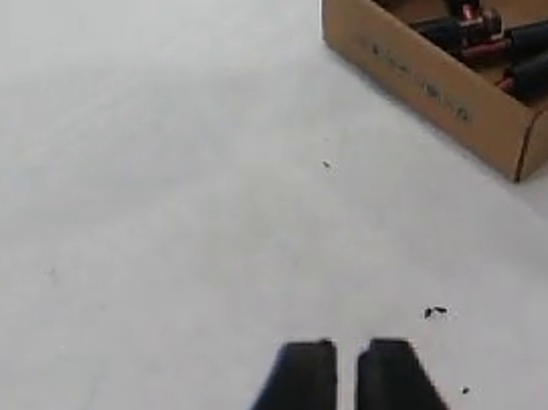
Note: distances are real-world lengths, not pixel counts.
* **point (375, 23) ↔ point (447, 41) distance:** 54 mm
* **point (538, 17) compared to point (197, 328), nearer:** Point (197, 328)
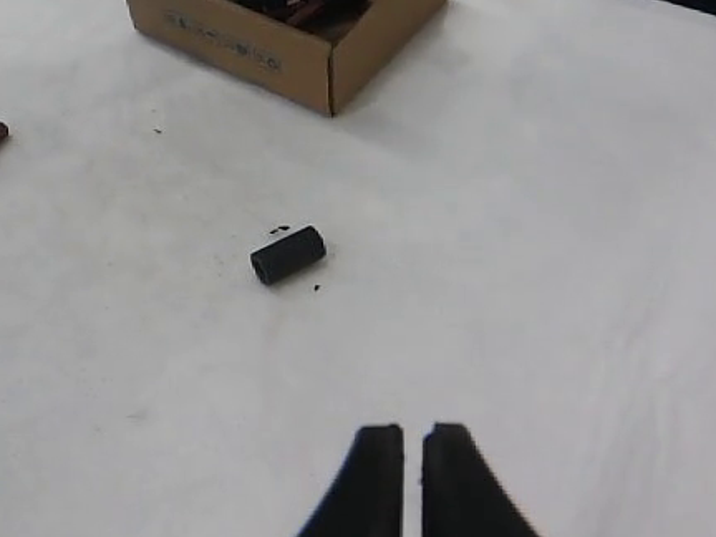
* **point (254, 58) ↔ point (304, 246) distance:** 139 mm
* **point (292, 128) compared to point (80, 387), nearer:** Point (80, 387)
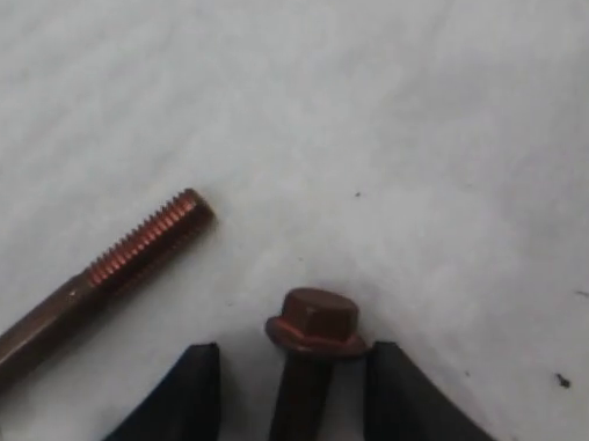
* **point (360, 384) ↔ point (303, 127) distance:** 54 mm
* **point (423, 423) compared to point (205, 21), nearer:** Point (423, 423)
